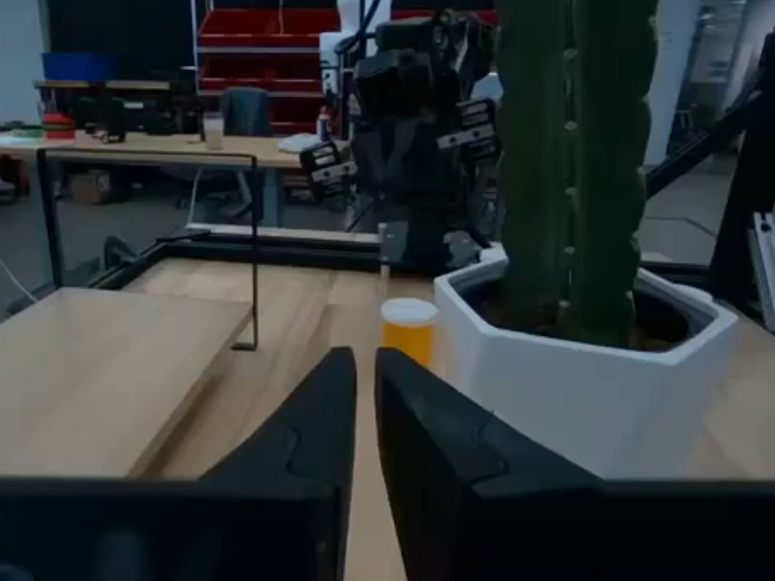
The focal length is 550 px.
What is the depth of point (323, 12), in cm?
453.8
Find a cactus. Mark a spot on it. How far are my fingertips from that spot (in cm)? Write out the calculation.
Where the fingertips would meet: pixel (374, 378), depth: about 11.0 cm
Cactus: pixel (578, 14), depth: about 22.3 cm
Ahead = object depth - fingertip depth = 22.3 - 11.0 = 11.3 cm
Right of the fingertips: about 9.4 cm
Down from the fingertips: about -12.9 cm
Straight-line distance = sqrt(ahead^2 + right^2 + down^2) = sqrt(11.3^2 + 9.4^2 + (-12.9)^2) = 19.6 cm
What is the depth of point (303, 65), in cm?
458.7
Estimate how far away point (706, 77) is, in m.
4.222
